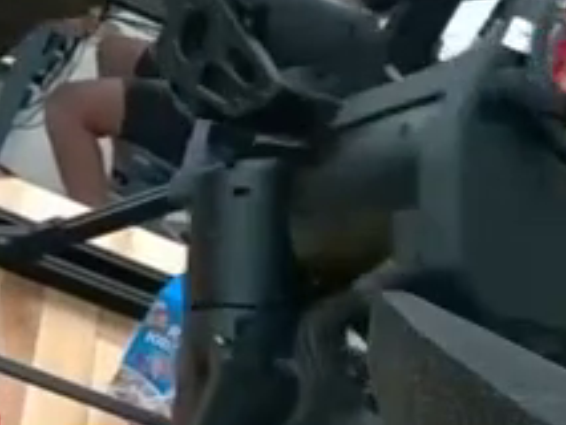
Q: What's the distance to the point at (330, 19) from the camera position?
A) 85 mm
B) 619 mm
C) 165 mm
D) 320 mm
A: D) 320 mm
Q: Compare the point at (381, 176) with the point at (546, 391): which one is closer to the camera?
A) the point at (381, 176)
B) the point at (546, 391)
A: B) the point at (546, 391)
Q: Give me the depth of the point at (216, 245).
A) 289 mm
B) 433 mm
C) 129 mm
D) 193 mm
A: A) 289 mm
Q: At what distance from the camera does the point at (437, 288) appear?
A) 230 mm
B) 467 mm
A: A) 230 mm
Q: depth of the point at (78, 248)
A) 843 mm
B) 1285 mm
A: A) 843 mm
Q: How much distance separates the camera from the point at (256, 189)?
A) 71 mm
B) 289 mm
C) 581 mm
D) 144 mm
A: B) 289 mm
